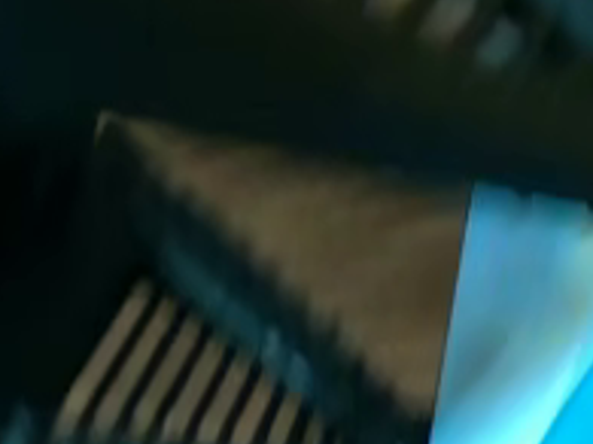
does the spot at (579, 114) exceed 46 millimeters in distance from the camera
Yes
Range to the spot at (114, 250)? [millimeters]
About 156 millimeters from the camera.
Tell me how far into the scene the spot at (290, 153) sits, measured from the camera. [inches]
2.8 inches from the camera.
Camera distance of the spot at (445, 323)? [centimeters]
20.9 centimeters.
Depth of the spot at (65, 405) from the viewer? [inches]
Depth: 5.7 inches.
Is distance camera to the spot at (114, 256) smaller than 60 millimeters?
No
